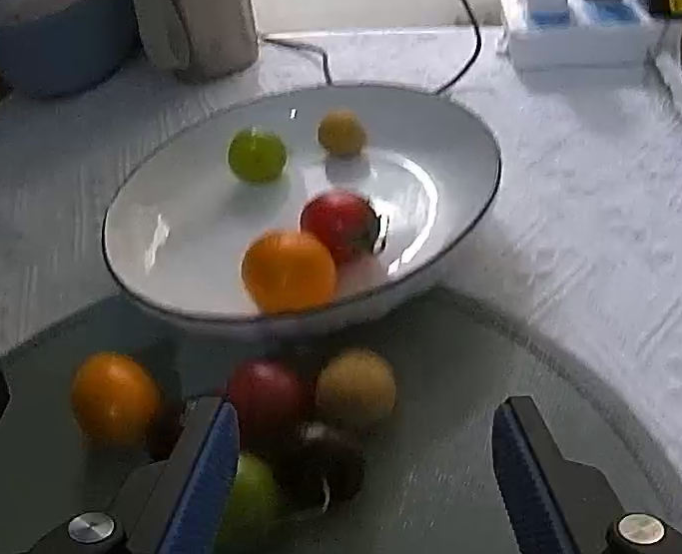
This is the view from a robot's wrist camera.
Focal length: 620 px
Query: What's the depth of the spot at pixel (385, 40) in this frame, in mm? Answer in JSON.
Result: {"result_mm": 425}
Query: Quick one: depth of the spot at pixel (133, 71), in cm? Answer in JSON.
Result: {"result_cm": 47.0}
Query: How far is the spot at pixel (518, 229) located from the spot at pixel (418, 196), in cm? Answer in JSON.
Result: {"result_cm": 4.8}
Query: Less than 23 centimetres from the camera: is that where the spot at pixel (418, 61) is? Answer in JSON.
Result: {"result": false}
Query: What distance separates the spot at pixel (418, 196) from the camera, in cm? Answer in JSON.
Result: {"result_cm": 27.7}
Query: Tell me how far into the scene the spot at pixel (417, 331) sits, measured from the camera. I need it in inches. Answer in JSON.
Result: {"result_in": 8.9}
